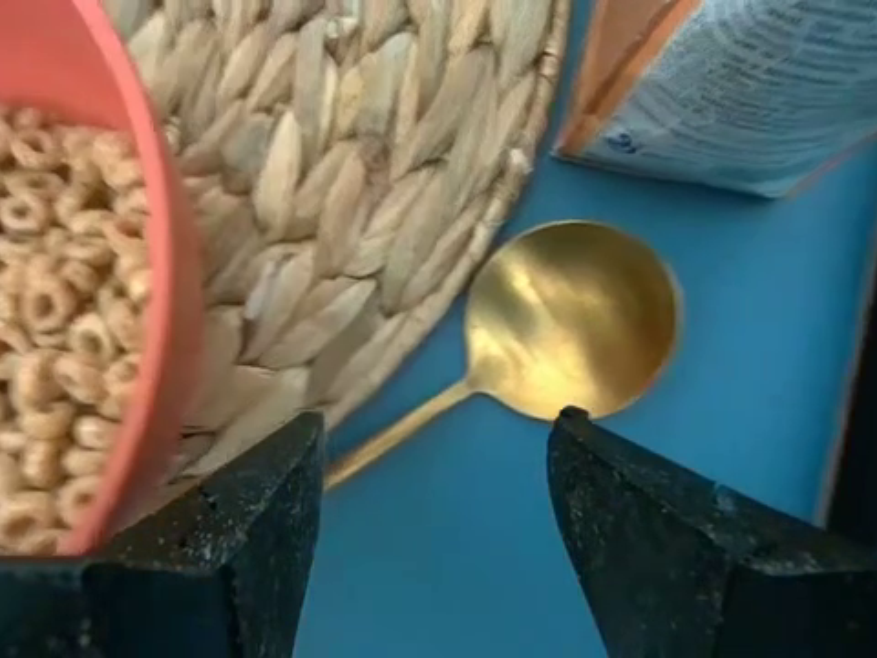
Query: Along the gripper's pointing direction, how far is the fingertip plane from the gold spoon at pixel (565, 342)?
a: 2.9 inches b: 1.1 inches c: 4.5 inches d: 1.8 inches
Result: d
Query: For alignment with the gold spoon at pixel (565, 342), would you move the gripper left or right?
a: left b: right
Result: b
